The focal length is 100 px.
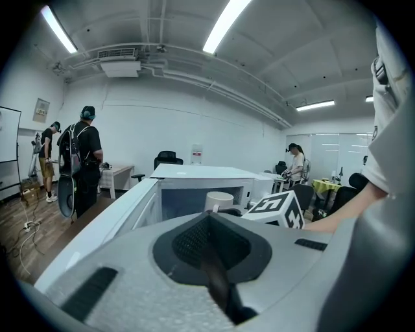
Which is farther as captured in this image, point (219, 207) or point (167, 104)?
point (167, 104)

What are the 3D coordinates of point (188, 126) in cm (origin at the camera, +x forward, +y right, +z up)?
(232.6, -47.1, 94.8)

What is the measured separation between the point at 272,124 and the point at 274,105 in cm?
75.0

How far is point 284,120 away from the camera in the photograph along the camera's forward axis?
284.4 centimetres

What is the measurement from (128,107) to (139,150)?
110.2cm

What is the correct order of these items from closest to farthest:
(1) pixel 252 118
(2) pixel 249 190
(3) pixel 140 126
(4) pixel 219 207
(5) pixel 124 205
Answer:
(5) pixel 124 205
(4) pixel 219 207
(2) pixel 249 190
(3) pixel 140 126
(1) pixel 252 118

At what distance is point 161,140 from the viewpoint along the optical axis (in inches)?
84.76

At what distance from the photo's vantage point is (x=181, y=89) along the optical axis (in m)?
2.139

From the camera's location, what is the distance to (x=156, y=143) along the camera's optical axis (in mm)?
2119

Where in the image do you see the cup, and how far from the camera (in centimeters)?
[219, 201], 25.6 centimeters

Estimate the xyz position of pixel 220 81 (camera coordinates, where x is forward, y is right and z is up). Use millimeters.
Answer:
(2155, 360, 2242)

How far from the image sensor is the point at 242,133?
2.884 metres

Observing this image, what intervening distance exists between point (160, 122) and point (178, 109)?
0.562m

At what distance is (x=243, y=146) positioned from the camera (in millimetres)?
2945

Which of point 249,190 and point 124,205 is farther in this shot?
point 249,190

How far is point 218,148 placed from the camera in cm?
265.3

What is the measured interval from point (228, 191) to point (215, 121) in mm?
2491

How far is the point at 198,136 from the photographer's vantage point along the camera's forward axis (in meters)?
2.437
